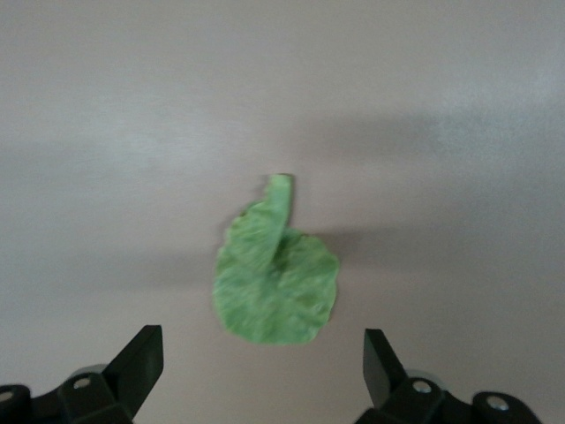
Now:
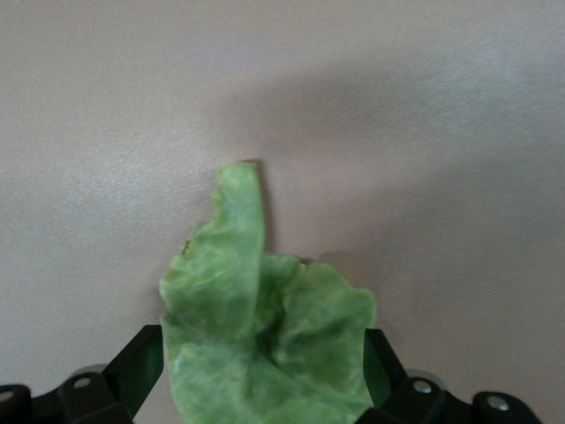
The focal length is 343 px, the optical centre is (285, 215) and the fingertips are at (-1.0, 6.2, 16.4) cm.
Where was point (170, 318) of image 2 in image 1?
[225, 250]
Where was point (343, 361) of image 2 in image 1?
[314, 296]
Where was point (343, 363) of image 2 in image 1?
[314, 297]
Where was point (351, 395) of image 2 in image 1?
[314, 315]
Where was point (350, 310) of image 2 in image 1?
[324, 266]
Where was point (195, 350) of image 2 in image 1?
[232, 272]
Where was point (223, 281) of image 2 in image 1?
[260, 235]
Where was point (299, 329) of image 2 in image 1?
[294, 271]
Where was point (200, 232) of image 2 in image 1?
[254, 207]
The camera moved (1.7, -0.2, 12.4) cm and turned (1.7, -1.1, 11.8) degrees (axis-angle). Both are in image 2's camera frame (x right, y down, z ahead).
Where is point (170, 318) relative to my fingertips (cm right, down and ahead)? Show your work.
In image 1: (225, 250)
Lens distortion: small
Without the rotation = (225, 250) rotated by (-1.7, 1.1, -11.8) degrees = (241, 271)
Disparity in x = 241 − 170 = 71 px
Pixels from centre = 241 − 285 = -44 px
Depth = (focal length × move right − pixels from centre × move ahead) / disparity = (343 × 1.7 − (-44) × 12.4) / 71 = (583.1 − (-545.6)) / 71 = 1128.7 / 71 = 15.9 cm
Right of the camera = (x − centre x) × depth / focal length = (170 − 285) × 15.9 / 343 = -5.3 cm
Down from the camera = (y − centre y) × depth / focal length = (318 − 215) × 15.9 / 343 = 4.8 cm
From the fingertips = (right, down, depth) − fingertips = (-5.3, 4.8, 15.9) − (-1.0, 6.2, 16.4) = (-4.3, -1.4, -0.5) cm
Between the fingers? maybe
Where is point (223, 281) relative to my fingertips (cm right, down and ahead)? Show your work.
In image 1: (260, 235)
Lens distortion: small
Without the rotation = (260, 235) rotated by (-1.7, 1.1, -11.8) degrees = (272, 249)
Disparity in x = 272 − 223 = 49 px
Pixels from centre = 272 − 285 = -13 px
Depth = (focal length × move right − pixels from centre × move ahead) / disparity = (343 × 1.7 − (-13) × 12.4) / 49 = (583.1 − (-161.2)) / 49 = 744.3 / 49 = 15.2 cm
Right of the camera = (x − centre x) × depth / focal length = (223 − 285) × 15.2 / 343 = -2.7 cm
Down from the camera = (y − centre y) × depth / focal length = (281 − 215) × 15.2 / 343 = 2.9 cm
From the fingertips = (right, down, depth) − fingertips = (-2.7, 2.9, 15.2) − (-1.0, 6.2, 16.4) = (-1.7, -3.3, -1.2) cm
Between the fingers? no
